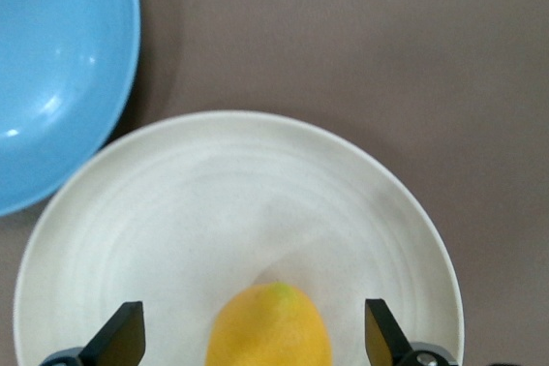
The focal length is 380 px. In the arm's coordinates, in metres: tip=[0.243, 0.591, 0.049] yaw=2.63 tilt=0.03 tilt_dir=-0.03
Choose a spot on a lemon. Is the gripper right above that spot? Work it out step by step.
Lemon: pixel (269, 347)
Spot straight below the gripper: (255, 302)
Offset right in the picture ≈ 0.006 m
Offset up in the picture ≈ -0.014 m
Picture right, in the arm's axes = (cos(yaw), sin(yaw)) = (cos(2.63), sin(2.63)) = (-0.872, 0.490)
Picture up, in the arm's axes = (-sin(yaw), cos(yaw)) = (-0.490, -0.872)
Move = offset right · picture right + offset up · picture up = 0.006 · (-0.872, 0.490) + (-0.014) · (-0.490, -0.872) = (0.002, 0.015) m
New position = tip + move = (0.243, 0.591) + (0.002, 0.015) = (0.245, 0.606) m
Distance to move = √(0.002² + 0.015²) = 0.015 m
Lined up (within 0.02 m)? 0.015 < 0.02, so yes
